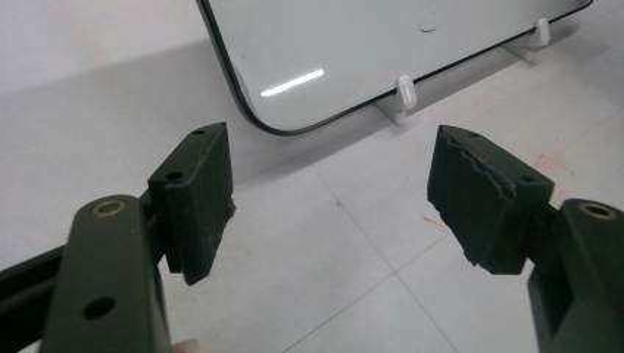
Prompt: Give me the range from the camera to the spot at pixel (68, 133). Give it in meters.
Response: Approximately 0.200 meters

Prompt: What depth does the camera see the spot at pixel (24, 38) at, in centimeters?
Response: Approximately 24.6 centimeters

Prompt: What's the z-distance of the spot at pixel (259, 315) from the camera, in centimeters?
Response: Approximately 15.2 centimeters

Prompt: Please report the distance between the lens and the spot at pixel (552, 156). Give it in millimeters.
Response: Approximately 232 millimeters

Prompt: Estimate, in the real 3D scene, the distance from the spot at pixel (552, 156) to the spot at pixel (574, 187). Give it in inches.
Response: Approximately 1.1 inches

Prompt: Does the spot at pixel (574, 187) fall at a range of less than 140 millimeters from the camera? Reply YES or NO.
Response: NO

